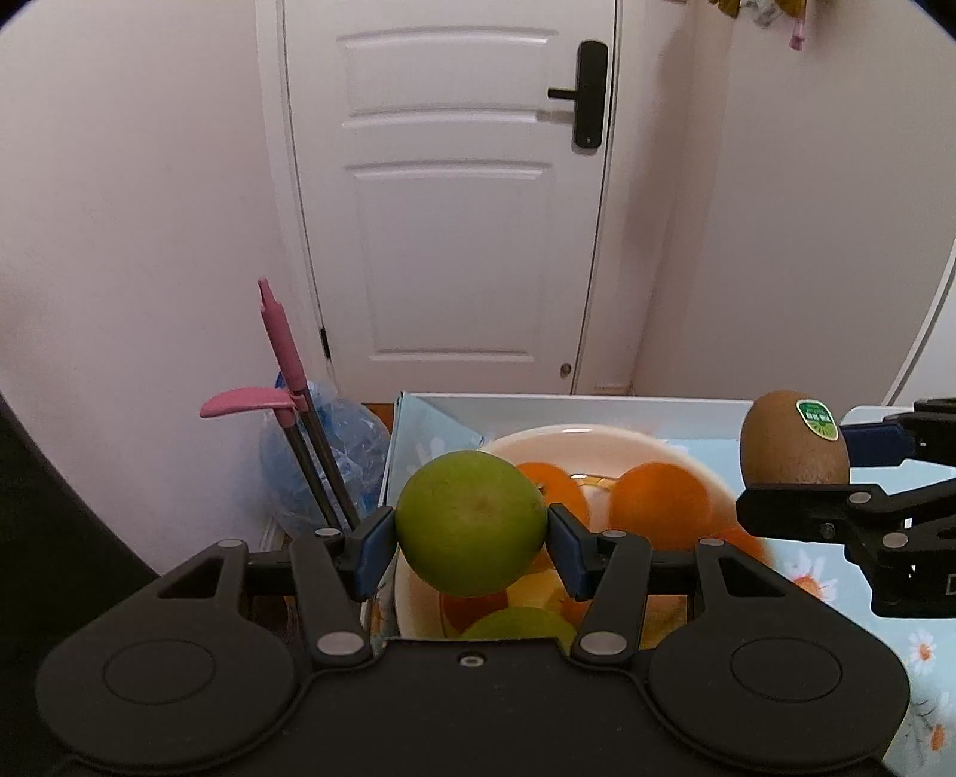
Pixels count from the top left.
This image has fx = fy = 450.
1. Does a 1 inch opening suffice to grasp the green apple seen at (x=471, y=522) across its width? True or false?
false
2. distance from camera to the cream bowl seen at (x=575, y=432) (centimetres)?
27 centimetres
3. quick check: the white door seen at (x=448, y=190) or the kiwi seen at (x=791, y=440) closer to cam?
the kiwi
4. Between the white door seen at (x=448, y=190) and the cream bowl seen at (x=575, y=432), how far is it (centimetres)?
92 centimetres
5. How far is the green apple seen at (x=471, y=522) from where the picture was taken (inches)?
5 inches
